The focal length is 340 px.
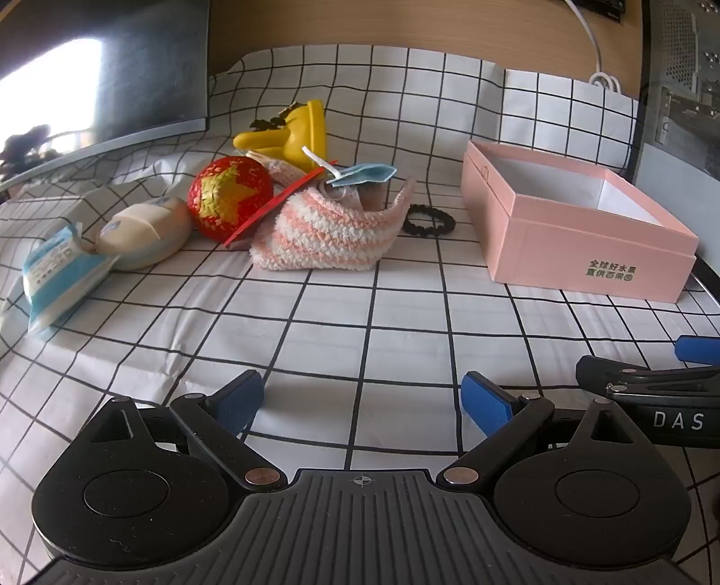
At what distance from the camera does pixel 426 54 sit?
0.340 meters

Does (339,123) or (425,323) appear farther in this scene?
(339,123)

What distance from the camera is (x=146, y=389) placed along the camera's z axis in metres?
0.154

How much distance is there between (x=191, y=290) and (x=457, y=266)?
0.662 ft

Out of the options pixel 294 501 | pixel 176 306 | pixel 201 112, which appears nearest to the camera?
pixel 294 501

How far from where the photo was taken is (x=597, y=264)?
0.210m

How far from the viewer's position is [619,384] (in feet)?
0.351

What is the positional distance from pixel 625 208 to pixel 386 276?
0.295 m

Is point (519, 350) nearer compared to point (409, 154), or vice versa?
point (519, 350)

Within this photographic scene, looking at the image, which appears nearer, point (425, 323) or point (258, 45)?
point (425, 323)

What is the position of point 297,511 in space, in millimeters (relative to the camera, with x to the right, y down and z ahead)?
(-12, 38, 51)

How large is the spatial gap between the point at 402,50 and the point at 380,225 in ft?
0.999

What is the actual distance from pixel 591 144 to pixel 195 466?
0.485 m

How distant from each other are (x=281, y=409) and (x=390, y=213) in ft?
0.441

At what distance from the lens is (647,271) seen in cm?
20.5

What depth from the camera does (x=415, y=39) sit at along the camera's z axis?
0.336m

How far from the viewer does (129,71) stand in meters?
0.272

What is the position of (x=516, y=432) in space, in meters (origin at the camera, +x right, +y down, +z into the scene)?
(0.038, 0.033, 0.072)

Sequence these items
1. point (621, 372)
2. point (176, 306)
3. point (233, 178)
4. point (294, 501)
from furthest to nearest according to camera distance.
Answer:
1. point (233, 178)
2. point (176, 306)
3. point (621, 372)
4. point (294, 501)

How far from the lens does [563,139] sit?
0.341 m

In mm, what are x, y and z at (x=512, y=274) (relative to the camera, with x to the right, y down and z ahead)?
(108, -17, 227)

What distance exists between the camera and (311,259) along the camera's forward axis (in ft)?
0.721

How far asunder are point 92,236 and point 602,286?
1.651ft
